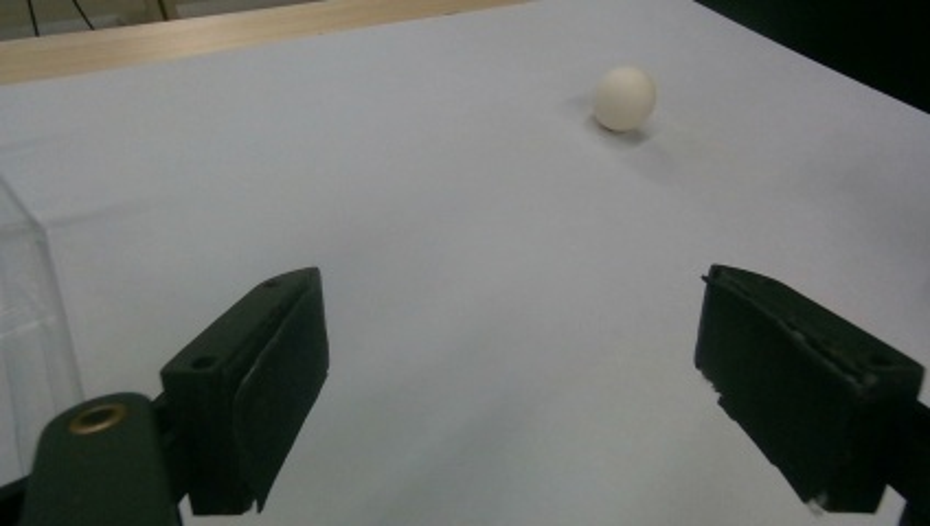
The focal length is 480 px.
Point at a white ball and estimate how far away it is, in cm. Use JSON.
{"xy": [624, 95], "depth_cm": 29.1}
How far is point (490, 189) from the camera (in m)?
0.26
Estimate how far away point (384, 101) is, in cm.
30.3
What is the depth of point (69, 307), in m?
0.18
